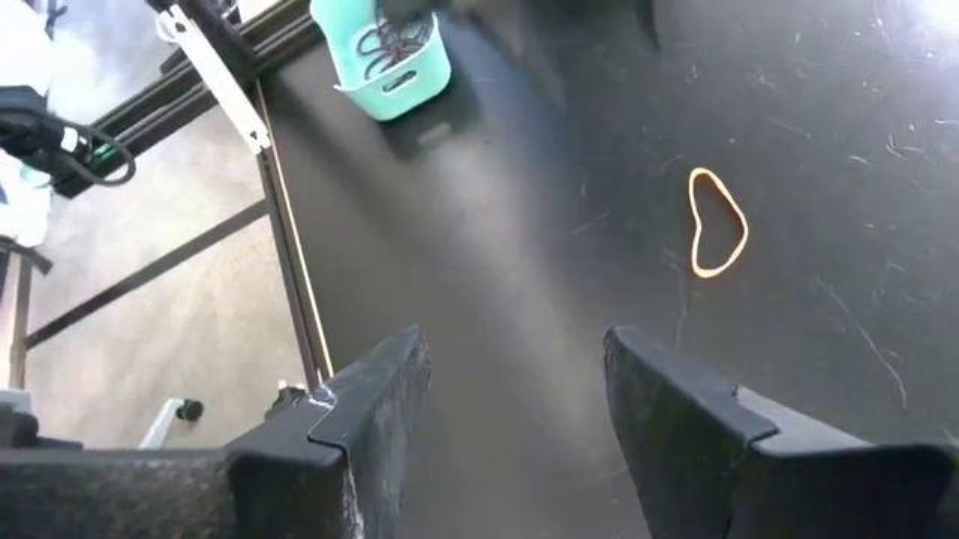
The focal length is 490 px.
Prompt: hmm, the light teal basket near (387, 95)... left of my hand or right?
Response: Left

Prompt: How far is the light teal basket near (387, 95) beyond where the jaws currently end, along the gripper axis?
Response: About 0.352 metres

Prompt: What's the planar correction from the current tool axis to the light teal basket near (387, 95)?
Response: Left 0.091 metres, then up 0.047 metres

